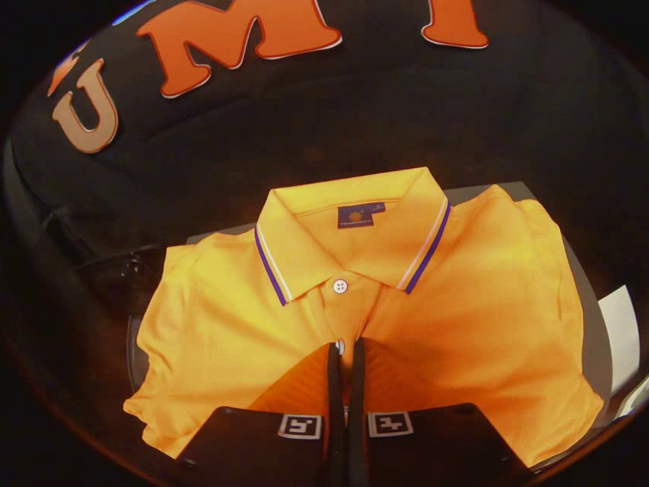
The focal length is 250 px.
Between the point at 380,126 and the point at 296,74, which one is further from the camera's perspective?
the point at 380,126

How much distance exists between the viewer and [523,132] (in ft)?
1.684

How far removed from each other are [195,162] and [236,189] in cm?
15.8

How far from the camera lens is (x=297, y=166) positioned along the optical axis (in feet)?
2.081

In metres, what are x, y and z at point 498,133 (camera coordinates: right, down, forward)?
(0.520, -0.392, 0.535)

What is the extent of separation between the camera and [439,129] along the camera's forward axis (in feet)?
1.791

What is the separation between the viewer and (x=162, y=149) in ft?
1.723

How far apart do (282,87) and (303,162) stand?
24.4 cm

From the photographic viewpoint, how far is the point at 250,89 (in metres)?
0.434

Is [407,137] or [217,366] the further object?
[407,137]

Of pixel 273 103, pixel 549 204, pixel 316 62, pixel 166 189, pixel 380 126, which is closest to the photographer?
pixel 316 62

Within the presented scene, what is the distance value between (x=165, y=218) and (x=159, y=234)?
0.375 ft

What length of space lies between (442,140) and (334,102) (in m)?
0.326

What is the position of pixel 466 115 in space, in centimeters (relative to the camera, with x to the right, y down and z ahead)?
(37.7, -40.6, 50.1)

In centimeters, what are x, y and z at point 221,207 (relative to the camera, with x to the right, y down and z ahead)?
(-32.8, -12.9, 72.9)

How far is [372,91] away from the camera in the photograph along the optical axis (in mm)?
462

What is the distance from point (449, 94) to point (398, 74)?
0.505ft

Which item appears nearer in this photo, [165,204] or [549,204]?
[165,204]

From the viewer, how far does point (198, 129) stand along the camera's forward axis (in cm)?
49.9

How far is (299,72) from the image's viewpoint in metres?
0.411

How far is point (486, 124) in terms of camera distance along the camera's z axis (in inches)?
20.31

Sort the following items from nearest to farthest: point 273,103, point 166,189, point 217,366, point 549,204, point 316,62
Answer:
point 217,366
point 316,62
point 273,103
point 166,189
point 549,204

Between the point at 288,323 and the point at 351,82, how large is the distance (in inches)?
22.06
